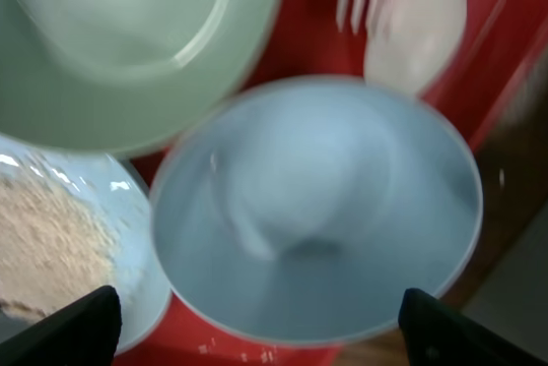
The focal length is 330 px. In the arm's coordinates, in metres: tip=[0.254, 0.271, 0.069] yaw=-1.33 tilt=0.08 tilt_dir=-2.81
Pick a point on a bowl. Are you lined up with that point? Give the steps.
Bowl: at (316, 196)
Going straight down, the gripper lands at: (259, 180)
Gap right in the image ≈ 0.028 m
Gap up in the image ≈ -0.009 m
Image right, in the arm's axes = (cos(yaw), sin(yaw)) = (cos(-1.33), sin(-1.33)) = (0.238, -0.971)
Image up, in the arm's axes = (-sin(yaw), cos(yaw)) = (0.971, 0.238)
Move = gap right × image right + gap up × image up = 0.028 × (0.238, -0.971) + (-0.009) × (0.971, 0.238) = (-0.002, -0.029) m
New position = tip + move = (0.254, 0.271) + (-0.002, -0.029) = (0.252, 0.242) m
Distance to move = √((-0.002)² + (-0.029)²) = 0.029 m
Lined up (within 0.02 m)? 0.029 ≥ 0.02, so no
